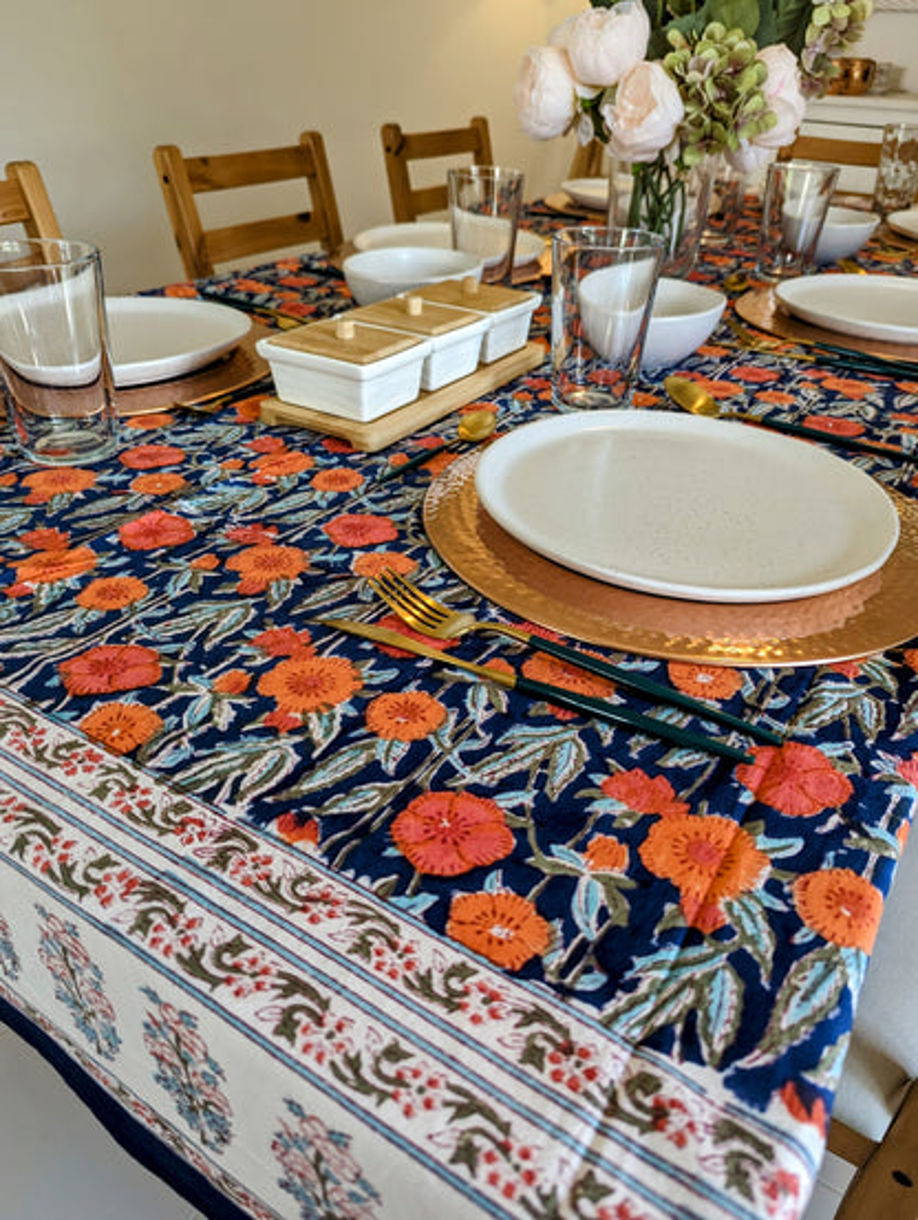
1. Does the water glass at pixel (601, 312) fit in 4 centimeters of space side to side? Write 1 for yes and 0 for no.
0
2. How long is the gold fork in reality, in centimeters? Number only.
23.1
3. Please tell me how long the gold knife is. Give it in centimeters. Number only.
21.5
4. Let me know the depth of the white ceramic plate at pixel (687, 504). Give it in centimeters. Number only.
76.5
